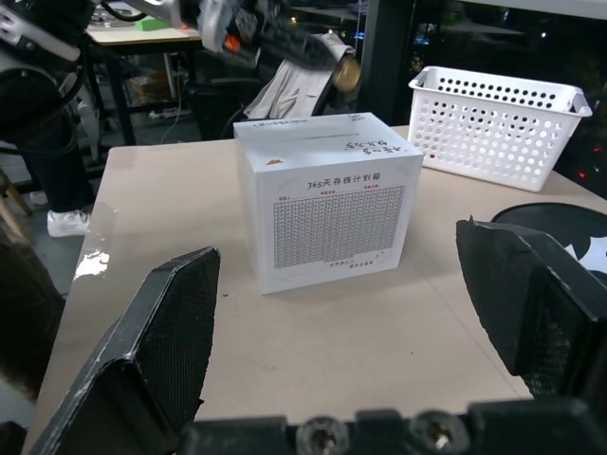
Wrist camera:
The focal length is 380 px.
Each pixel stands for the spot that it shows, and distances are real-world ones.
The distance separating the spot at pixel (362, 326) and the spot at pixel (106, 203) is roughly 0.385 m.
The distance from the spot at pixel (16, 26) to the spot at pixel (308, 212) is 0.264 m.
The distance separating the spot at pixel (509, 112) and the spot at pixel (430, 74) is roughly 0.175 m.
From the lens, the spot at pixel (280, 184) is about 0.318 m away.
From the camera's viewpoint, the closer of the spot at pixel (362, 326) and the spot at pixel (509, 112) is the spot at pixel (362, 326).
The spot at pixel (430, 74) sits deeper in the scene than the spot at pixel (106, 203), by 0.143 m.
